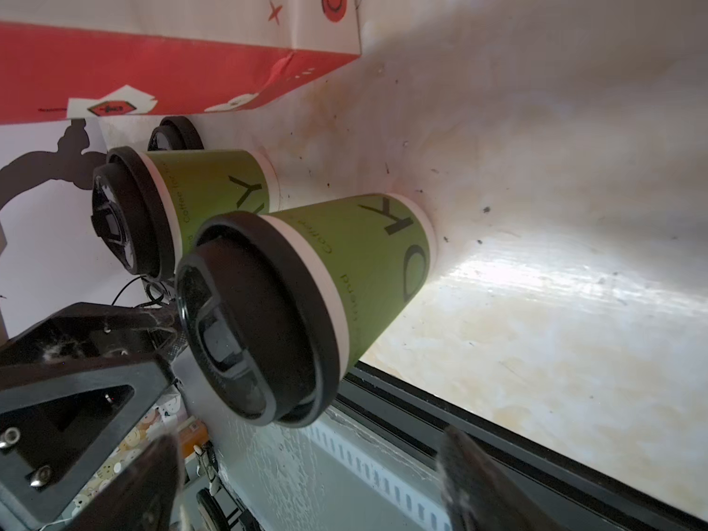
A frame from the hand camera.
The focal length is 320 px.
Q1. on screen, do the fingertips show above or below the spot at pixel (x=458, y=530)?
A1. Above.

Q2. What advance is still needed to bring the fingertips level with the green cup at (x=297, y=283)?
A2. 1.2 inches.

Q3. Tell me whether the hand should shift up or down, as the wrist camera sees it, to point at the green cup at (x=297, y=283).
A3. Up.

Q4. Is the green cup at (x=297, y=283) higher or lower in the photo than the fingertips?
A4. Higher.

